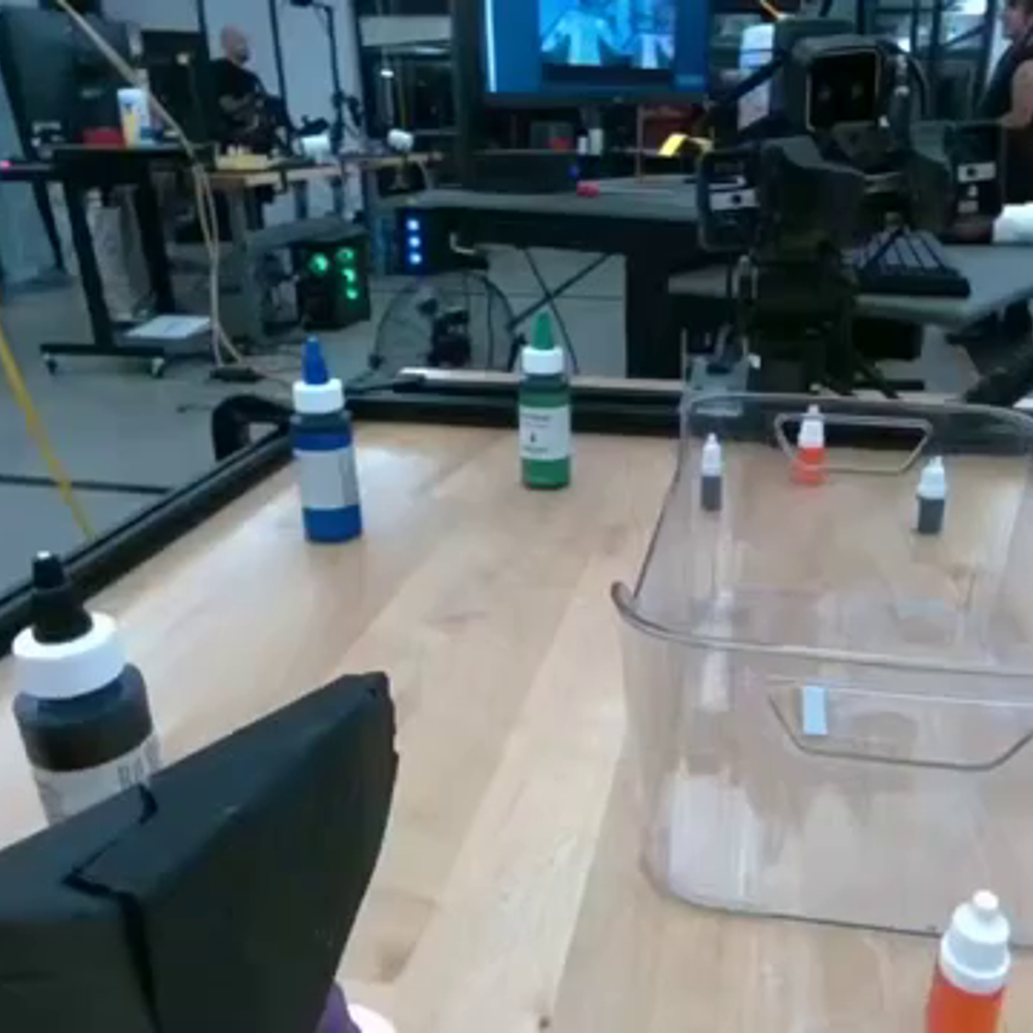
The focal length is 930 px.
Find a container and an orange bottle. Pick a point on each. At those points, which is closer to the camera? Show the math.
Container: pixel (899, 802), depth ≈ 27.7 cm
Orange bottle: pixel (977, 942), depth ≈ 23.4 cm
Compare the depths: 23.4 < 27.7
Closer to the camera: orange bottle
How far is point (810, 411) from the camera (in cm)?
45.7
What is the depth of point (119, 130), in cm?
361.5
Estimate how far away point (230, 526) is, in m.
0.56
